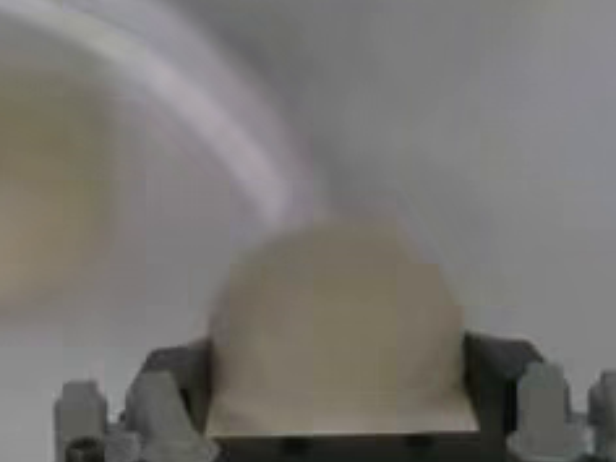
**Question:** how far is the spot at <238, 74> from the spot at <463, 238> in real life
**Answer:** 11.8 cm

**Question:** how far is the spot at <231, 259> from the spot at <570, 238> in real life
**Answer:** 14.8 cm

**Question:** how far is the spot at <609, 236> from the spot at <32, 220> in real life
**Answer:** 23.7 cm

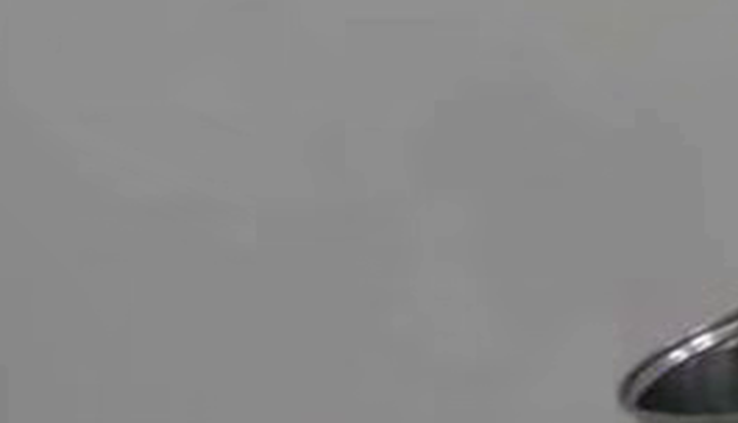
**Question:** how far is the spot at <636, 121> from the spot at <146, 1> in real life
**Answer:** 38.2 cm

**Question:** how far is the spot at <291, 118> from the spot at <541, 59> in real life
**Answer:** 19.8 cm

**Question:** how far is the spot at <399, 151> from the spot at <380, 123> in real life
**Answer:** 2.6 cm

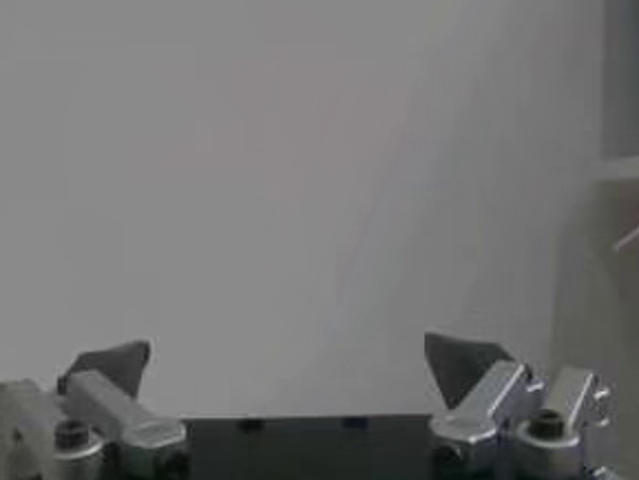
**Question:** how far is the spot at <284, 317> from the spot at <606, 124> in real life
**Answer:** 34.4 cm

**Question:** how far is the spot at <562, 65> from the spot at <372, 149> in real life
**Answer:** 19.9 cm

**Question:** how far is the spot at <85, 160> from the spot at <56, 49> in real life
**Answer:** 8.8 cm

